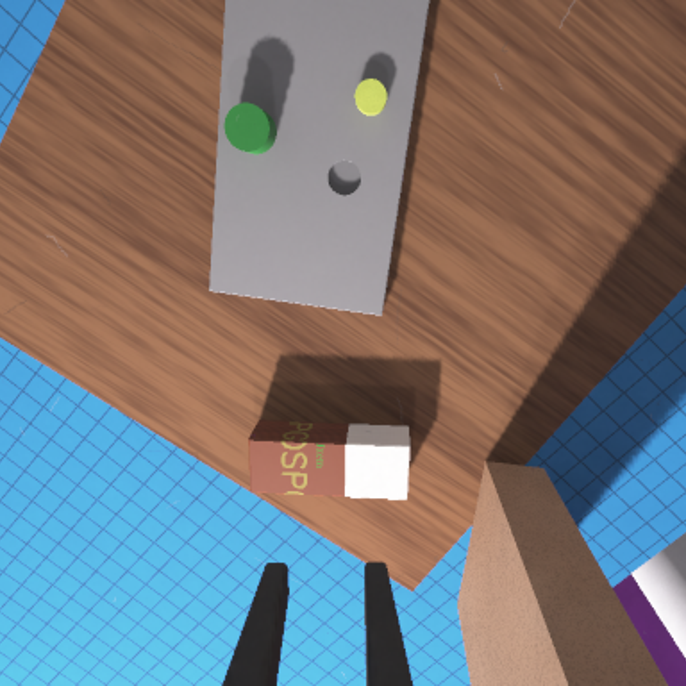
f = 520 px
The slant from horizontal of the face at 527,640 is 90 deg.
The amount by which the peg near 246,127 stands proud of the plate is 1.6 cm.
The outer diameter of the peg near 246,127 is 2.0 cm.
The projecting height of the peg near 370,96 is 0.6 cm.
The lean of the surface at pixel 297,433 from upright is 2 deg.
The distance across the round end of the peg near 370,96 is 1.4 cm.
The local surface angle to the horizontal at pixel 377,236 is 0 deg.
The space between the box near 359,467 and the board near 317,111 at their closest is 6.7 cm.
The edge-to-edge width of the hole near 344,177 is 1.6 cm.
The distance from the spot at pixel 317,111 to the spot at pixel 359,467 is 18.0 cm.
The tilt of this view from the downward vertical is 17 deg.
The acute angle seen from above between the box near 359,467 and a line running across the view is 1 deg.
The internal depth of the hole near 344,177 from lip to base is 0.4 cm.
